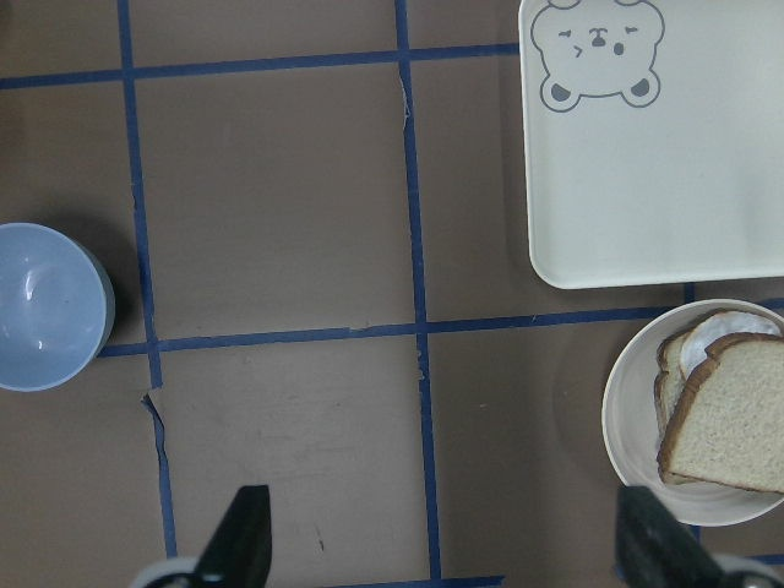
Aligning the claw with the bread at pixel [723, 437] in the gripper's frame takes 26.3 centimetres to the right and 9.8 centimetres down.
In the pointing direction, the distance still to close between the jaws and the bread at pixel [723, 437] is 31.2 centimetres.
